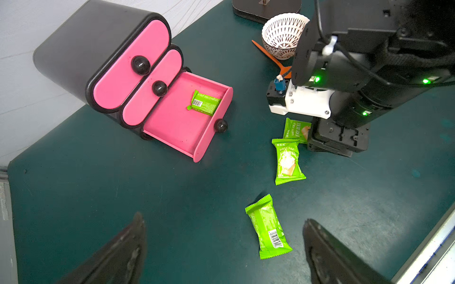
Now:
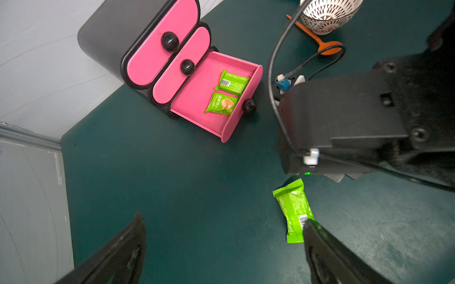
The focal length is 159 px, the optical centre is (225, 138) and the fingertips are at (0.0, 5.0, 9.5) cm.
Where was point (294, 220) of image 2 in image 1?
[264, 235]
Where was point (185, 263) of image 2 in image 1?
out of view
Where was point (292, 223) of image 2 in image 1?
[263, 239]
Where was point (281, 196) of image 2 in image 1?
[252, 212]
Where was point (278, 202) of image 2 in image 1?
[250, 219]
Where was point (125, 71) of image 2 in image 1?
[91, 95]
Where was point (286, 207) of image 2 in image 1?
[257, 223]
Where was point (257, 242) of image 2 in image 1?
[232, 262]
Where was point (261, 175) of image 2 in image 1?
[234, 193]
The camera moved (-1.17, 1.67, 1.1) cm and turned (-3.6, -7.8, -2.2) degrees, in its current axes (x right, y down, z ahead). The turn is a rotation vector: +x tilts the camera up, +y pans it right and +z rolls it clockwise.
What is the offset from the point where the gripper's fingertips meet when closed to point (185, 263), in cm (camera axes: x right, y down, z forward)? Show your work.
Same point in image 1: out of view, so can't triangulate
Depth by eye ≈ 29.2 cm
Right of the camera ≈ -7.3 cm
Down from the camera ≈ 21.5 cm
From the fingertips = (right, down, depth) - fingertips = (-7.3, 21.5, 29.2) - (0.0, 5.0, 9.5) = (-7.3, 16.5, 19.7) cm
Is that point where the fingertips would close? no
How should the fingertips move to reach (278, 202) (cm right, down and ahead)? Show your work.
Same point in image 1: (250, 219)
Lens distortion: small
With the camera's turn undone = (250, 219) rotated by (3.6, 7.8, 2.2) degrees = (269, 210)
Parallax in x = 269 - 278 = -9 px, too small to triangulate
Depth by eye ≈ 27.0 cm
Right of the camera ≈ 9.0 cm
Down from the camera ≈ 10.2 cm
From the fingertips = (right, down, depth) - fingertips = (9.0, 10.2, 27.0) - (0.0, 5.0, 9.5) = (9.0, 5.2, 17.5) cm
Is that point where the fingertips would close? no
